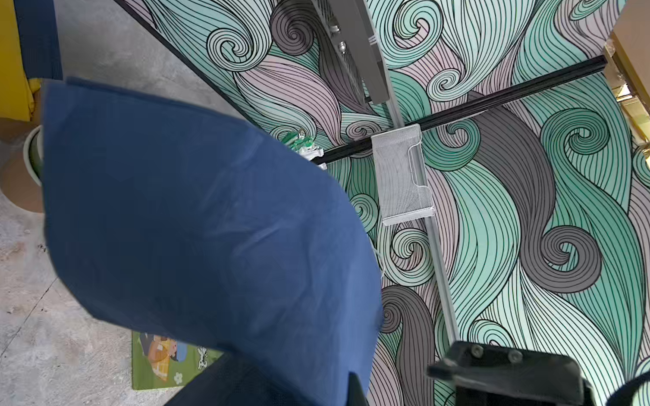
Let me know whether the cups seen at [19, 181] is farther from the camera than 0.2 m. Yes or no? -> Yes.
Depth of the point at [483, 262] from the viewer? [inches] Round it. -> That's 31 in.
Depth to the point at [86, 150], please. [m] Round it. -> The depth is 0.07 m.
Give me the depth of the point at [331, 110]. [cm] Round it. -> Roughly 91 cm.
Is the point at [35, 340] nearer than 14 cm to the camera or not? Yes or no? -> No.
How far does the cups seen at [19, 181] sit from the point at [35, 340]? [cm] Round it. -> Roughly 16 cm.
